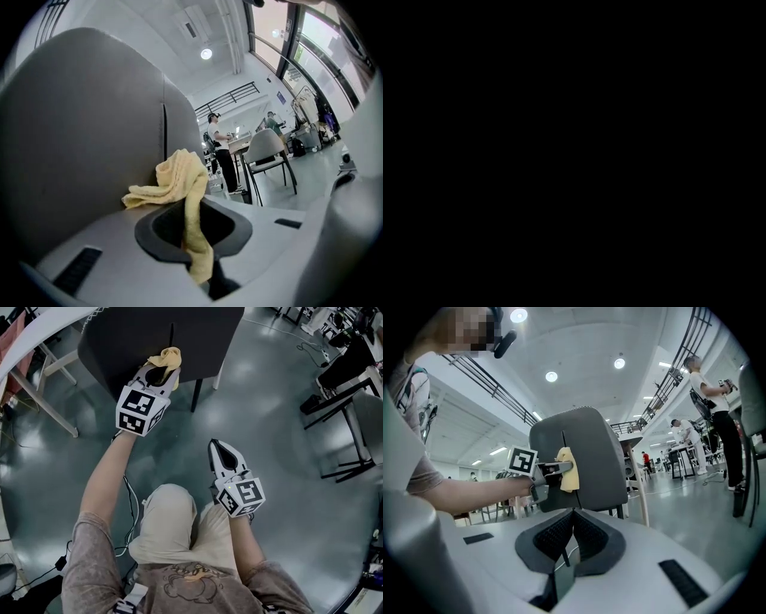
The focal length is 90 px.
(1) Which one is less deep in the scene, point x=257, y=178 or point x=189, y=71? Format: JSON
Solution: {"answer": "point x=257, y=178"}
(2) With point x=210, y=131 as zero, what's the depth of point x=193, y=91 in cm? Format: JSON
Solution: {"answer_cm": 349}
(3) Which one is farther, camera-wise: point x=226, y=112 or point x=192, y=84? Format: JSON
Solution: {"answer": "point x=192, y=84"}
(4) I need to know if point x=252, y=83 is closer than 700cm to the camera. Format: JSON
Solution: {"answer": true}
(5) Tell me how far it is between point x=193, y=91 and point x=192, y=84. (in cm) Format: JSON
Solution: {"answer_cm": 51}
